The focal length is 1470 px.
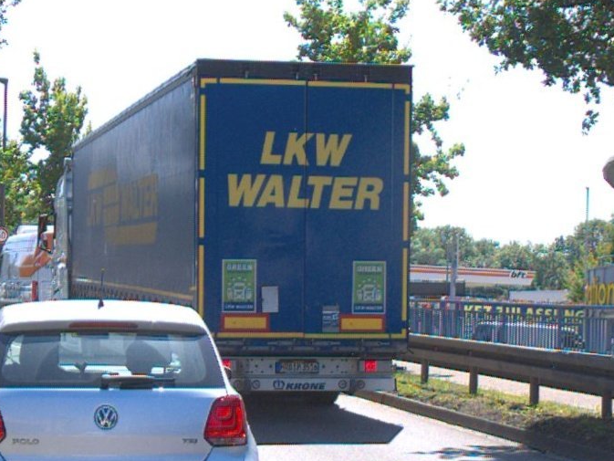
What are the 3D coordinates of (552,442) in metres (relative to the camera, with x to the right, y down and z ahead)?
(2.39, 1.99, 14.83)

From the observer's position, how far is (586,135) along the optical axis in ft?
55.1

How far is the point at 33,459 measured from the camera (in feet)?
23.4

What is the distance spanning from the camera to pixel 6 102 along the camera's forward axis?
185 feet

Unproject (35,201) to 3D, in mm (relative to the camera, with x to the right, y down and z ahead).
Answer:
(-9311, -974, 50000)

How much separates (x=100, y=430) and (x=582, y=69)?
440 inches

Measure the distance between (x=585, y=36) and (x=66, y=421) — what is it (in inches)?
414

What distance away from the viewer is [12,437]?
282 inches

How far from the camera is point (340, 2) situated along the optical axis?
26.5 metres

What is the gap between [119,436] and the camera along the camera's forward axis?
7.36 meters

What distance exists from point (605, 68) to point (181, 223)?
5.23 meters

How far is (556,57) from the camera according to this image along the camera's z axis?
1686 centimetres

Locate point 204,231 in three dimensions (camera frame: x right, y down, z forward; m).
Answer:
(-1.17, 0.01, 16.82)

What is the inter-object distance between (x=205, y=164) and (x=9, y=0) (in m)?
9.59

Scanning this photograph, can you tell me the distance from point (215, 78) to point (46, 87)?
1339 inches

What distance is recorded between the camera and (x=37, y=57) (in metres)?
50.0

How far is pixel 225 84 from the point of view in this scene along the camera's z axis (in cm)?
1688
